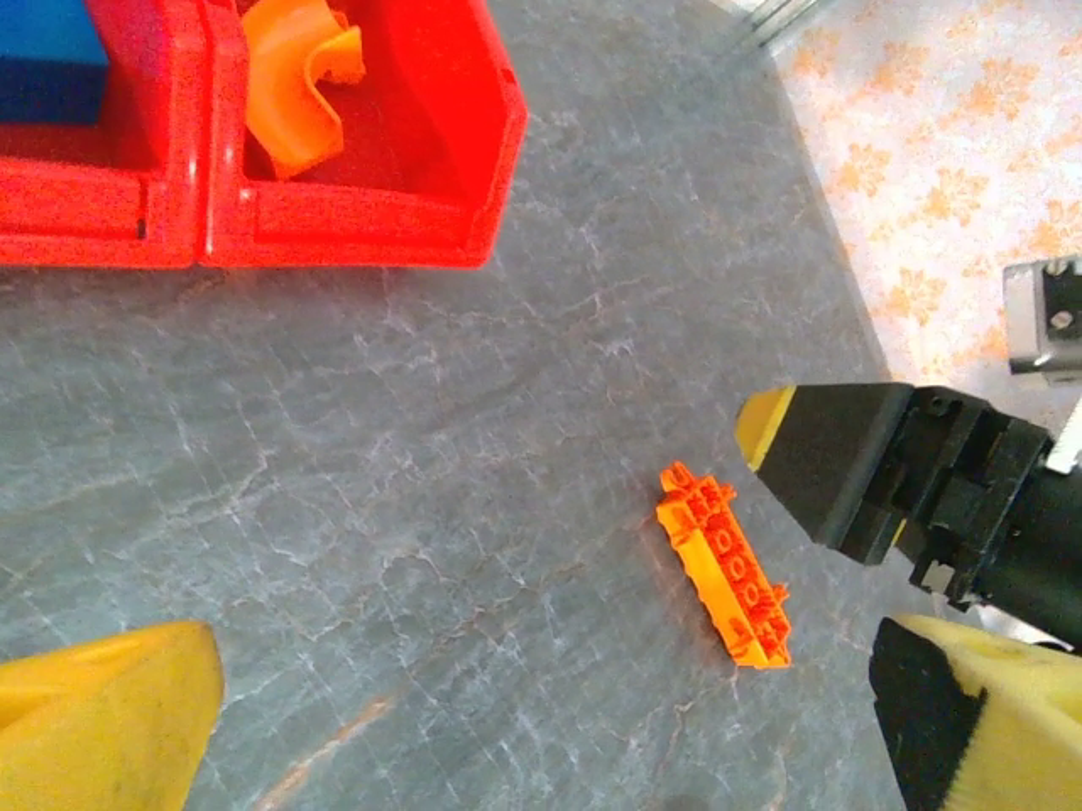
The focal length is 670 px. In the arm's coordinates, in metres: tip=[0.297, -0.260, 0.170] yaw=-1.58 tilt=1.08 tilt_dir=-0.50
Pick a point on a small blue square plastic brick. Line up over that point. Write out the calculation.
Small blue square plastic brick: pixel (54, 63)
Spot straight below the gripper: (213, 689)
Offset right in the picture ≈ -0.089 m
Offset up in the picture ≈ 0.171 m
Picture right, in the arm's axes = (cos(yaw), sin(yaw)) = (cos(-1.58), sin(-1.58)) = (-0.009, -1.000)
Picture up, in the arm's axes = (-sin(yaw), cos(yaw)) = (1.000, -0.009)
Move = offset right · picture right + offset up · picture up = -0.089 · (-0.009, -1.000) + 0.171 · (1.000, -0.009) = (0.172, 0.087) m
Target = tip + move = (0.297, -0.260) + (0.172, 0.087) = (0.469, -0.173) m
Distance to move = √(0.172² + 0.087²) = 0.193 m
Lined up already (within 0.02 m)? 0.193 ≥ 0.02, so no
